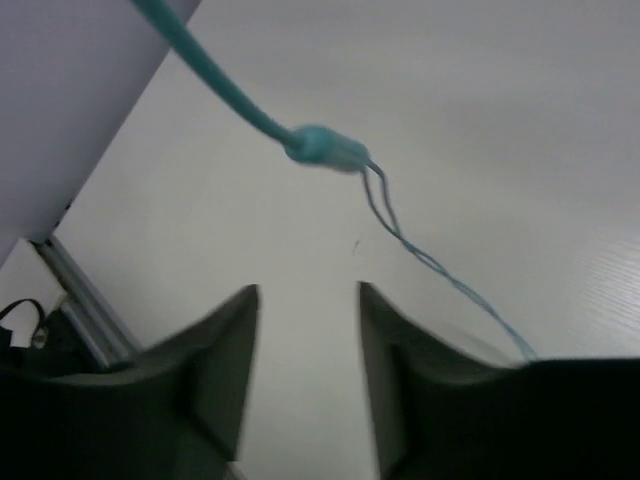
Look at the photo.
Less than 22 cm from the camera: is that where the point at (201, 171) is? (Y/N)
N.

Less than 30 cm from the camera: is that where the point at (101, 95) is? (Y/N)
N.

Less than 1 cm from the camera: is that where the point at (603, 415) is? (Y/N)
N.

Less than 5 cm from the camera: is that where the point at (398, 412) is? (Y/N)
N.

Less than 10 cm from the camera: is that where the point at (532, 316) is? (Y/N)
N.

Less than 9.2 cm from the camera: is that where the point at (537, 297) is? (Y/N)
N.

